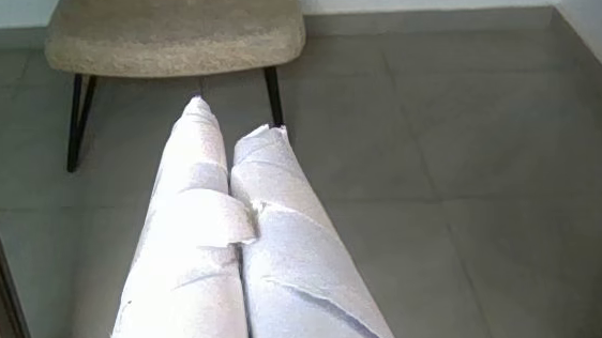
1. Is the distance from the camera to the point at (72, 218) smaller than the distance from the camera to the point at (333, 24)? True or false?
True
2. Give the depth of the point at (460, 146) relative to the camera. Answer in meters. Roughly is fine. Leave out the unit.
2.0
3. From this vantage point, how far off is the point at (254, 76) in meters? Roughly is fine. Leave out the unit.
2.2
4. Could you estimate how far the point at (83, 285) is from the camera in meters? Roughly is fine. Leave out the unit.
1.6
